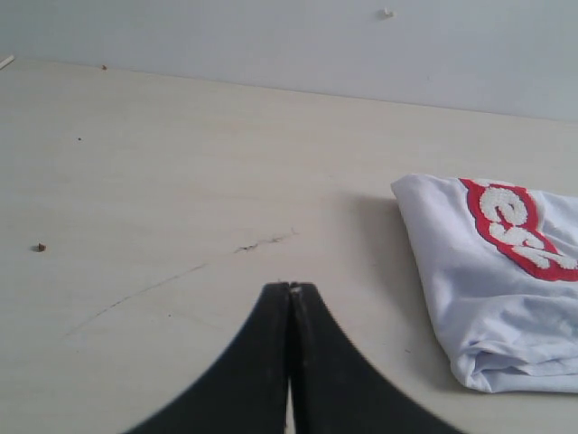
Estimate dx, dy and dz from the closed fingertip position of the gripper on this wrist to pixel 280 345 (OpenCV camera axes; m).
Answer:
(-0.003, -0.004, -0.035)

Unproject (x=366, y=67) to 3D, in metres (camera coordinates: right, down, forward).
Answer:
(0.114, -0.187, 0.642)

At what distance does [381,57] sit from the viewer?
0.633 m

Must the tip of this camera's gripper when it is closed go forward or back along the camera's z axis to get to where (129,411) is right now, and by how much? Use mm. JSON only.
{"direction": "forward", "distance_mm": 137}

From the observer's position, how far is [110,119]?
0.524 meters

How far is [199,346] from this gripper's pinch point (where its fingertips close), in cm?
19.8

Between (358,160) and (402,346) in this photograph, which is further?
(358,160)

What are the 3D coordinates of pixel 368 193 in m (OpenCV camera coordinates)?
(0.086, -0.003, 0.467)

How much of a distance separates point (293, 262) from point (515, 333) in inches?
6.65

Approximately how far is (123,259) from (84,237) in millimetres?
42

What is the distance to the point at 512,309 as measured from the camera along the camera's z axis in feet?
1.033

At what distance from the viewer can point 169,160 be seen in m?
0.471

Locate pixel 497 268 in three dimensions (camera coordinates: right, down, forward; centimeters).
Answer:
(15.8, 5.4, 33.7)

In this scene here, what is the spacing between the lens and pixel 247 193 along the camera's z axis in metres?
0.441

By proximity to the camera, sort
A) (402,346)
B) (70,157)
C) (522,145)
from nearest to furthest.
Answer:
1. (402,346)
2. (70,157)
3. (522,145)

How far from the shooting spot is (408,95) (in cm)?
67.0

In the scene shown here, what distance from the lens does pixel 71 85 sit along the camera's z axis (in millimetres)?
583

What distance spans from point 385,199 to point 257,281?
0.180m

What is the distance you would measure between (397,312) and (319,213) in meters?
0.125

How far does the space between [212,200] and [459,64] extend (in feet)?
1.410

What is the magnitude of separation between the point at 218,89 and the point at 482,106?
1.310 ft

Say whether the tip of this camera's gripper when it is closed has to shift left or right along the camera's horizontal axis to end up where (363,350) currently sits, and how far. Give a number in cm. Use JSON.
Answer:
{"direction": "right", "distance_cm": 5.1}

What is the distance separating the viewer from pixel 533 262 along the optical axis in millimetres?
342

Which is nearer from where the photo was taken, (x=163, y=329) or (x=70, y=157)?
(x=163, y=329)

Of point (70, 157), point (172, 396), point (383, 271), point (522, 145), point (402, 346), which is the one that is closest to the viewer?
point (172, 396)

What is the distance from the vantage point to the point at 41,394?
25.9 centimetres

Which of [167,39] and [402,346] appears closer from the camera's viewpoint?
[402,346]
